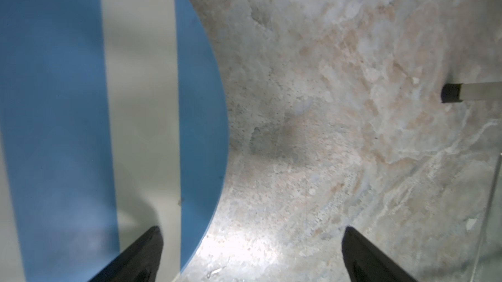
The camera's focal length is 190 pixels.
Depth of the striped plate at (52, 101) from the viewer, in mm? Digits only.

76

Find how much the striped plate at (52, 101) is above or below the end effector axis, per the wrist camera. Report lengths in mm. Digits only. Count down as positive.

-63

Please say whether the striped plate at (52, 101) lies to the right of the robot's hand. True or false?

False

